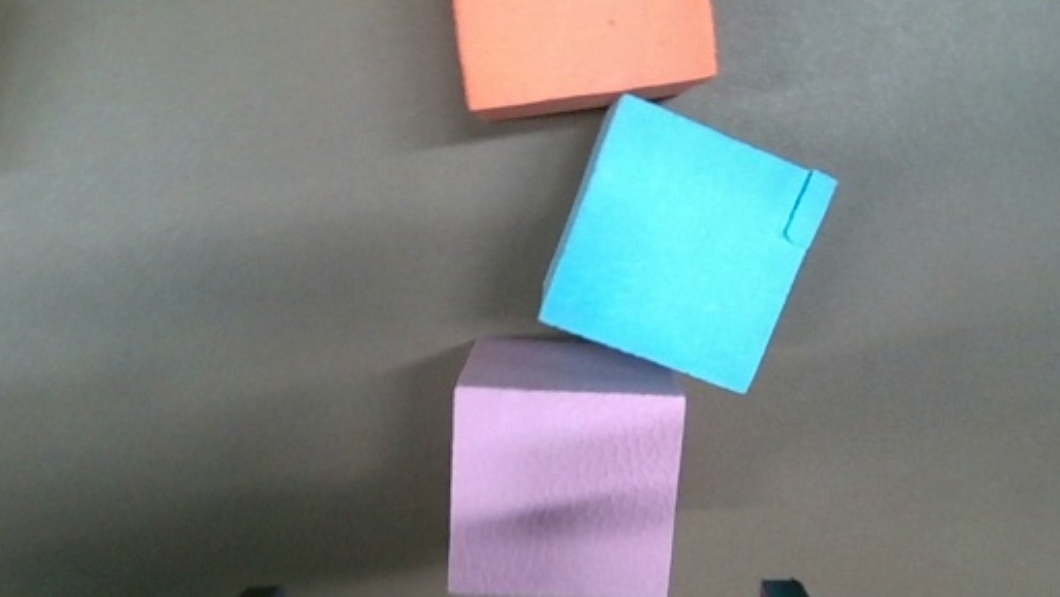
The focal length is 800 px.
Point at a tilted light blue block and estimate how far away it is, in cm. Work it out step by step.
Pixel: (687, 244)
Edge pixels: (639, 357), (728, 137)
Size in the image = √((728 − 639)² + (357 − 137)²) = 237 px
Actual size ≈ 6.0 cm
Distance from the camera = focal length × actual size / size in the image = 800 × 6.0 / 237 = 20.3 cm
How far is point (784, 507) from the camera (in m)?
0.280
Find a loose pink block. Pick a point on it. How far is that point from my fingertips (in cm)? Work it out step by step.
Where the fingertips would meet: pixel (526, 596), depth ≈ 16.4 cm
Loose pink block: pixel (567, 496), depth ≈ 21.2 cm
Ahead = object depth − fingertip depth = 21.2 − 16.4 = 4.8 cm
Right of the fingertips ≈ 0.8 cm
Down from the fingertips ≈ -0.9 cm
Straight-line distance = √(ahead² + right² + down²) = √(4.8² + 0.8² + (-0.9)²) = 4.9 cm
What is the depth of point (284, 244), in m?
0.259
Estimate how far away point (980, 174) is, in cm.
26.2
